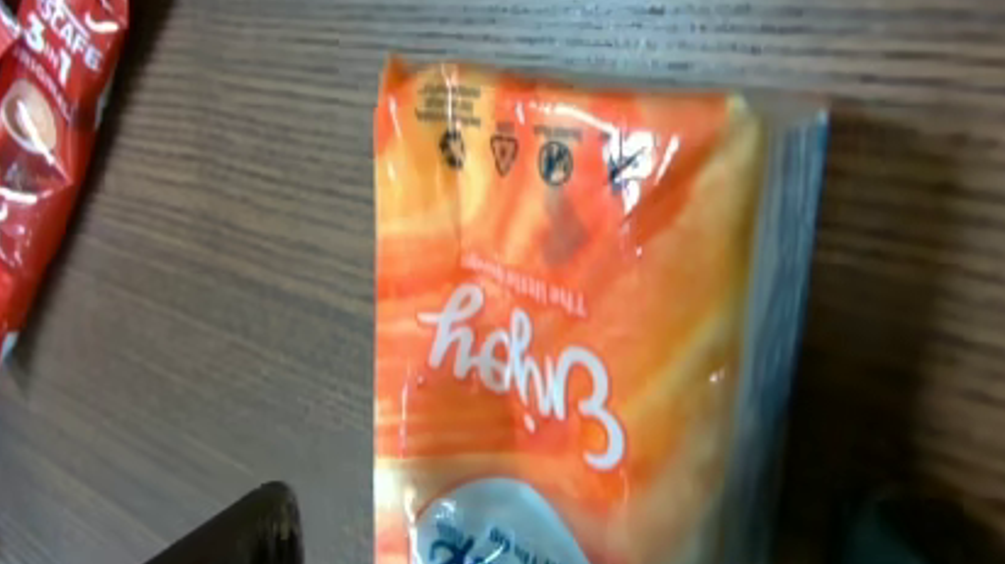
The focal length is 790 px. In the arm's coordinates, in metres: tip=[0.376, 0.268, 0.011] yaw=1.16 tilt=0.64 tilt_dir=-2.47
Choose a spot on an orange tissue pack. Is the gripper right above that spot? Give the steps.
Orange tissue pack: pixel (562, 369)
Spot straight below the gripper: (564, 523)
Error right in the picture: about 0.009 m
Error up in the picture: about 0.025 m
Picture right, in the arm's axes = (cos(yaw), sin(yaw)) = (cos(1.16), sin(1.16)) = (0.399, 0.917)
Picture up, in the arm's axes = (-sin(yaw), cos(yaw)) = (-0.917, 0.399)
Move = error right * picture right + error up * picture up = 0.009 * (0.399, 0.917) + 0.025 * (-0.917, 0.399) = (-0.019, 0.018) m
Target = tip + move = (0.376, 0.268) + (-0.019, 0.018) = (0.357, 0.286) m
Distance to move = sqrt((-0.019)^2 + 0.018^2) = 0.026 m
Lined up (within 0.02 m)? 0.026 >= 0.02, so no
